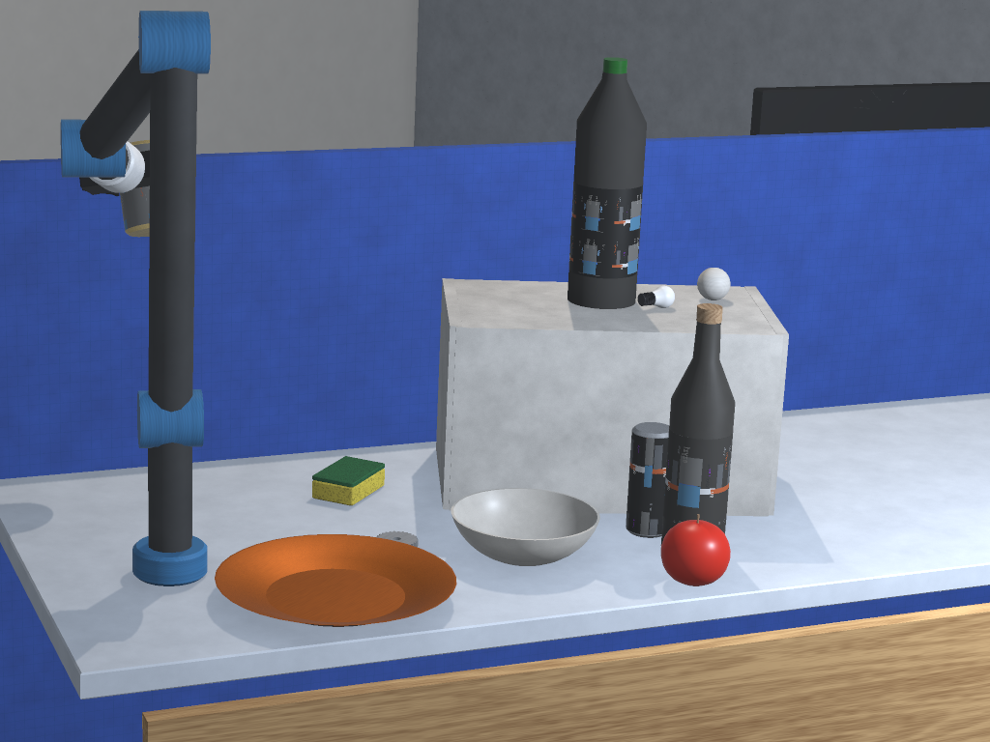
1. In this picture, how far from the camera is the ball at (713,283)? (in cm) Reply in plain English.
I'd estimate 283 cm.
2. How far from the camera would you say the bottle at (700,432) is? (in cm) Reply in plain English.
258 cm, roughly.
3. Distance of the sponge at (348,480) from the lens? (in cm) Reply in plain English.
I'd say 274 cm.
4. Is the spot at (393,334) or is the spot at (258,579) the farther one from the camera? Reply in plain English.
The spot at (393,334) is more distant.
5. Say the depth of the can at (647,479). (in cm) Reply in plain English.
Approximately 266 cm.
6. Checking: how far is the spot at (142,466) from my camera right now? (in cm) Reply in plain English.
That's 296 cm.
